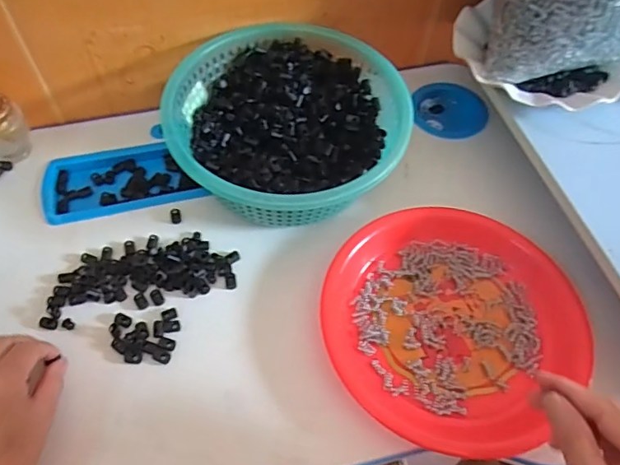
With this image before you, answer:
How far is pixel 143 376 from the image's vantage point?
0.433m

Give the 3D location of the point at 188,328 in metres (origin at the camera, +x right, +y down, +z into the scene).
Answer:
(-0.112, 0.089, 0.461)

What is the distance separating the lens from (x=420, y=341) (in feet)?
1.495

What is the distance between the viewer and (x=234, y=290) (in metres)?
0.486

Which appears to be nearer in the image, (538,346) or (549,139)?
(538,346)

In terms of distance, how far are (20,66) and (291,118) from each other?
0.306 m

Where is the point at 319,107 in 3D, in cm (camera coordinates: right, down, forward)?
(1.1, -13.9, 56.5)

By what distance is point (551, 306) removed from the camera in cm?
47.5

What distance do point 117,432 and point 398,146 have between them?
0.354m

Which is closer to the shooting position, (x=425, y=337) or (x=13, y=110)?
(x=425, y=337)

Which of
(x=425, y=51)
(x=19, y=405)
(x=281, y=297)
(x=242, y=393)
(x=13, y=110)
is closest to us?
(x=19, y=405)

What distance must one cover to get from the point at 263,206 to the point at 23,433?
0.860ft

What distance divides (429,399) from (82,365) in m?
0.302

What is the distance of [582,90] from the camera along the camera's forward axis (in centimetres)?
54.1

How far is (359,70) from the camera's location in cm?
57.2

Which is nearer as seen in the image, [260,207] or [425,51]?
[260,207]

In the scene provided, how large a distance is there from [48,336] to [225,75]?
33.5cm

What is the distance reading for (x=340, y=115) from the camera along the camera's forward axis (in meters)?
0.563

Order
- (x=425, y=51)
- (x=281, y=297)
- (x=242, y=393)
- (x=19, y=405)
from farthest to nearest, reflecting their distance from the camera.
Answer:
(x=425, y=51) > (x=281, y=297) > (x=242, y=393) > (x=19, y=405)

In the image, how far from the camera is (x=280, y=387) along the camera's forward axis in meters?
0.442

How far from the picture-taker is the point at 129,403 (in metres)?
0.421

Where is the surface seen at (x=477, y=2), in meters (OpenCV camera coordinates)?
(0.202, -0.278, 0.621)

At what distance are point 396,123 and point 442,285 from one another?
0.556ft
